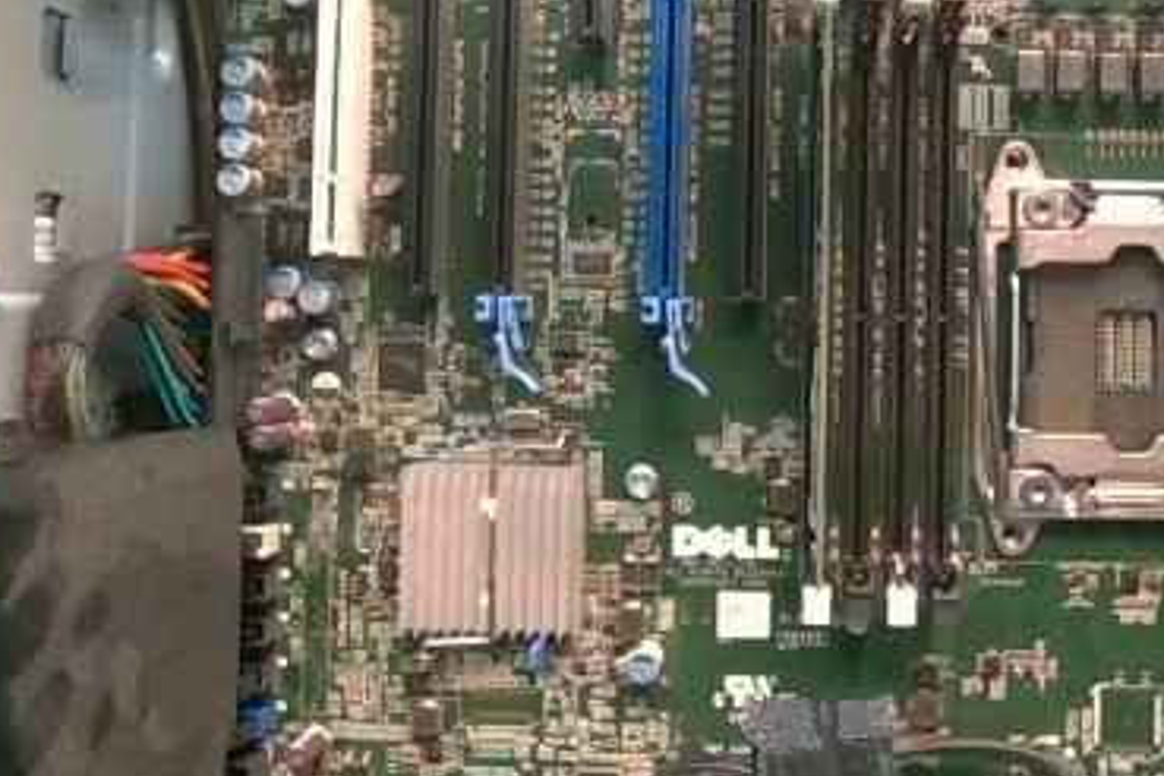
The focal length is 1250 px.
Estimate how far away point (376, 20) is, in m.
0.320
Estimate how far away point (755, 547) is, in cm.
31.4
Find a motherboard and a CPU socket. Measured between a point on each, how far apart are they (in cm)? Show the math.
Motherboard: at (869, 222), depth ≈ 31.4 cm
CPU socket: at (1121, 326), depth ≈ 31.4 cm
Difference in the image plane ≈ 6.9 cm
Depth difference = 31.4 - 31.4 = 0.0 cm
Total distance = √(difference in the image plane² + depth difference²) = √(6.9² + 0.0²) = 6.9 cm
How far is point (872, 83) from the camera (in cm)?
31.3
